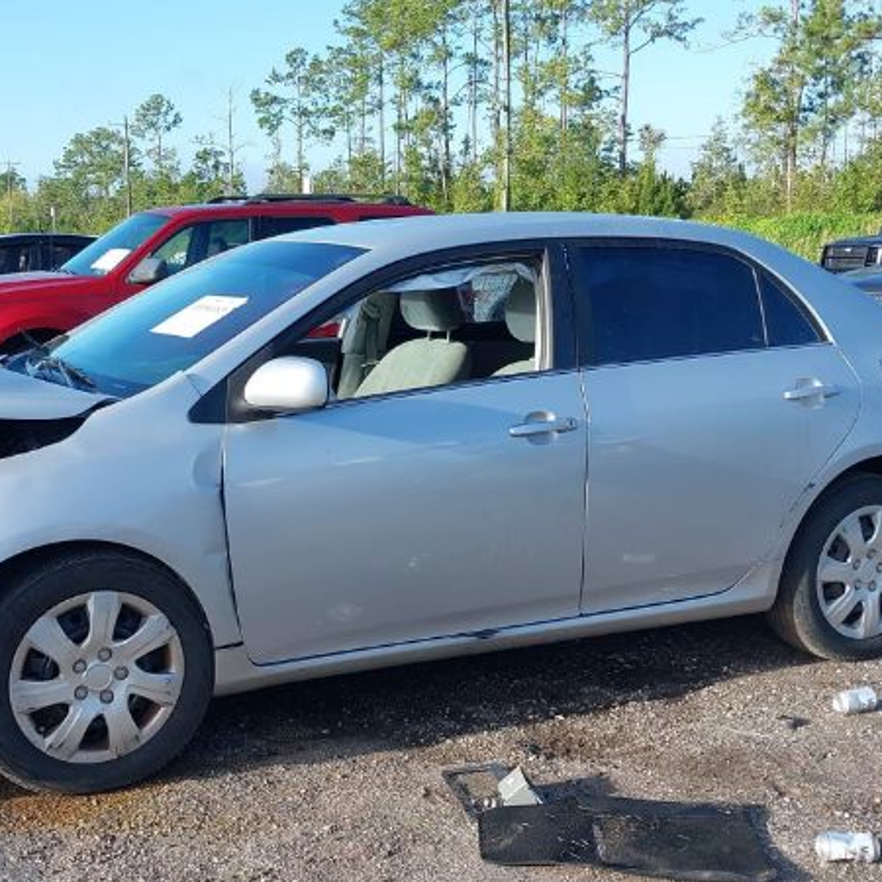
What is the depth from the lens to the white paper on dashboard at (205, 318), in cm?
507.0
